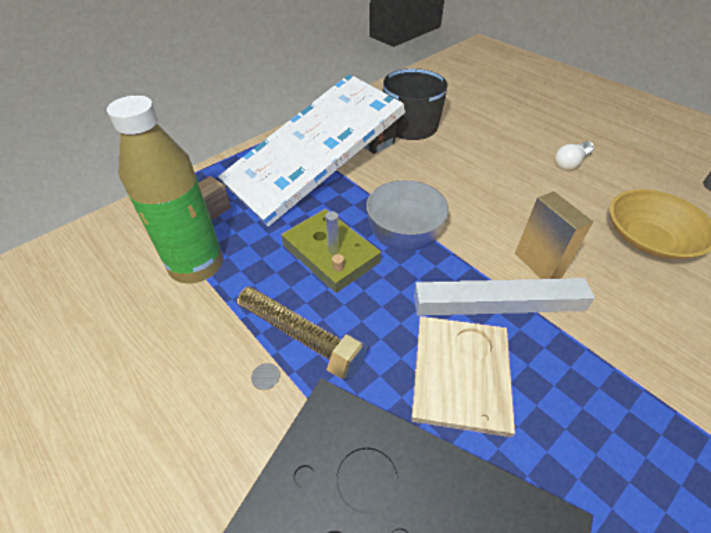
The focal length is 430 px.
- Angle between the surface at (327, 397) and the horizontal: 0 degrees
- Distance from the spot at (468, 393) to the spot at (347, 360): 3.8 inches
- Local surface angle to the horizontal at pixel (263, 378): 0 degrees
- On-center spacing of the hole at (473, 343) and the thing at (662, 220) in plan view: 9.6 inches
